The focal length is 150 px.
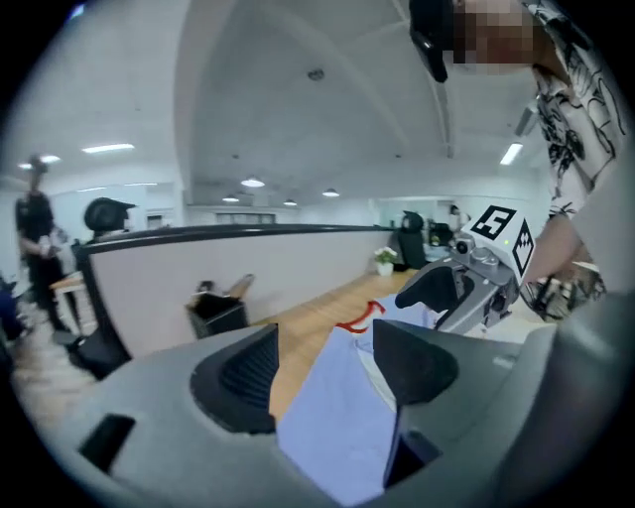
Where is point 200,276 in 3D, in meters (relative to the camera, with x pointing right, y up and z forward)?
(-0.268, -0.055, 0.272)

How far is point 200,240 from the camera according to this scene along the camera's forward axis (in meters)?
0.27

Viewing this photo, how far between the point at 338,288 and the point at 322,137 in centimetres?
423.7

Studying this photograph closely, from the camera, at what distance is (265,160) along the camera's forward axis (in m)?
4.17

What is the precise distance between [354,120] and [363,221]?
13.144 feet

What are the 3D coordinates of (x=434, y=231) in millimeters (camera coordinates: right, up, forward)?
(2128, 374, 2498)

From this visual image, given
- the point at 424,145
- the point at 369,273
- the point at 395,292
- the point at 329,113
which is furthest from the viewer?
the point at 424,145

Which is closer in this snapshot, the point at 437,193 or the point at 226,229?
the point at 226,229

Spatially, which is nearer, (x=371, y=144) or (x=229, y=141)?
(x=229, y=141)

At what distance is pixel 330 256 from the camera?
57.7 centimetres

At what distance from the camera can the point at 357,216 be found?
20.534 ft

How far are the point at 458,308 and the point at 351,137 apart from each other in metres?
4.60

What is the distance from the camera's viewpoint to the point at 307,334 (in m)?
0.33

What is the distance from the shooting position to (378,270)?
2.590 ft

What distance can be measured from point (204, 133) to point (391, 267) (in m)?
4.43

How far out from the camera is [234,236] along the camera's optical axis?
0.32m

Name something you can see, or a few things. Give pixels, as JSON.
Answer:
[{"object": "blue cloth", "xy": [338, 418]}]

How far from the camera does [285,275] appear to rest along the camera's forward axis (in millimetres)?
436
